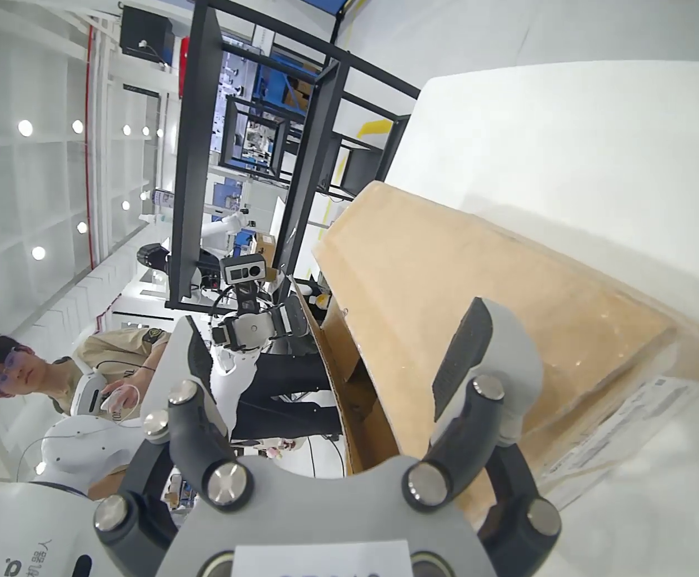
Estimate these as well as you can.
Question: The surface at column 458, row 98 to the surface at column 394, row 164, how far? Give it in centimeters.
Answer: I'd say 20.2 cm.

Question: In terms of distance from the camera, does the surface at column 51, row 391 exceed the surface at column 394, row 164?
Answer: yes

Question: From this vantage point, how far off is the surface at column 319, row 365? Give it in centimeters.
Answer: Somewhere near 107.4 cm.

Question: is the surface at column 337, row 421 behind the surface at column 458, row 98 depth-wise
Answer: yes

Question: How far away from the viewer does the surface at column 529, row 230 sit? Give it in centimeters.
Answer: The depth is 31.1 cm.

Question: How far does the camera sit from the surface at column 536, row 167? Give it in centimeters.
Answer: Around 31.4 cm.

